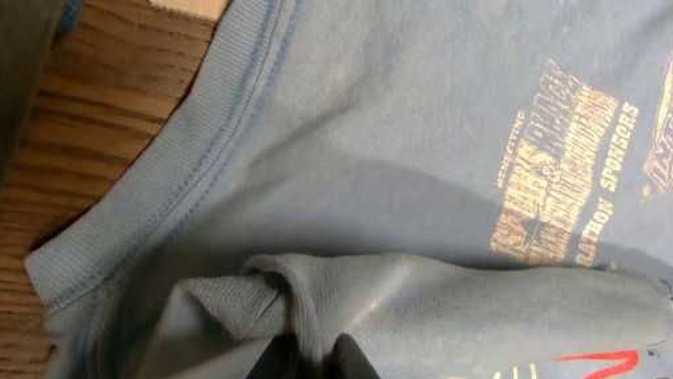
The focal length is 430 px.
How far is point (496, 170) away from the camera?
0.196m

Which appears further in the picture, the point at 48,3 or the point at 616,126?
the point at 616,126

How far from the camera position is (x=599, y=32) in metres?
0.210

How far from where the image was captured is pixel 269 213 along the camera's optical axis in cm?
15.4

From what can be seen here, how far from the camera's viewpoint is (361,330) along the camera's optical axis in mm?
144

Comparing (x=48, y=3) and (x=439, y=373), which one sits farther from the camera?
(x=439, y=373)

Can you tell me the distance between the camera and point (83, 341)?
0.435 feet

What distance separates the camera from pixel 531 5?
0.628 ft

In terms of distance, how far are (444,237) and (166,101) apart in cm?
12.4

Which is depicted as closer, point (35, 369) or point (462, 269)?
point (35, 369)

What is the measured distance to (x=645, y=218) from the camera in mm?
244

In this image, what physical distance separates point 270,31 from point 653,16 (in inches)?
7.89

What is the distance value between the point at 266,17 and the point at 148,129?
0.054m

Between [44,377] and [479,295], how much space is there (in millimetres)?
159

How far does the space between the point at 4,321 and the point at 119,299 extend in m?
0.031

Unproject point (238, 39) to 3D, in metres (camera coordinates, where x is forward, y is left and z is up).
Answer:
(0.142, 0.032, 0.050)

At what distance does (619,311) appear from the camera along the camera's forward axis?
0.223 m

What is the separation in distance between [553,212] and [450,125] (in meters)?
0.077

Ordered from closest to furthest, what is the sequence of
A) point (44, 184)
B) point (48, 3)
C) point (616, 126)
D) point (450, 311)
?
point (48, 3) < point (44, 184) < point (450, 311) < point (616, 126)

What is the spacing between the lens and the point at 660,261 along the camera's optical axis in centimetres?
25.5

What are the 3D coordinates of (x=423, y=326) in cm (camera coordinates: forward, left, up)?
(15.9, -3.2, -5.0)

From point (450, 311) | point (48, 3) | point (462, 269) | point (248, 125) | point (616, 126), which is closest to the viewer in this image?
point (48, 3)

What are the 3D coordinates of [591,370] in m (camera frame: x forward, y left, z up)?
(0.230, -0.135, -0.096)
